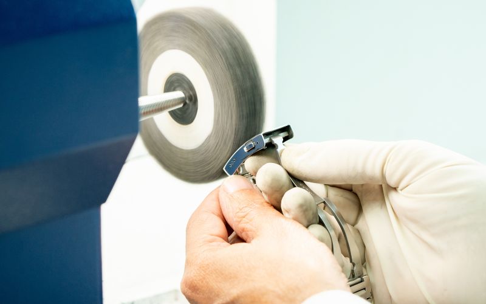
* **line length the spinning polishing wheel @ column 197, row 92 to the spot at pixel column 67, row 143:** 24.8 centimeters
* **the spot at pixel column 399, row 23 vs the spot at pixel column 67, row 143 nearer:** the spot at pixel column 67, row 143
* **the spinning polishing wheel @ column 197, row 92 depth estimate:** 49.8 centimeters
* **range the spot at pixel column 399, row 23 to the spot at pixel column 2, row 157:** 32.3 centimeters
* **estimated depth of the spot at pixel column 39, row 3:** 24.2 centimeters
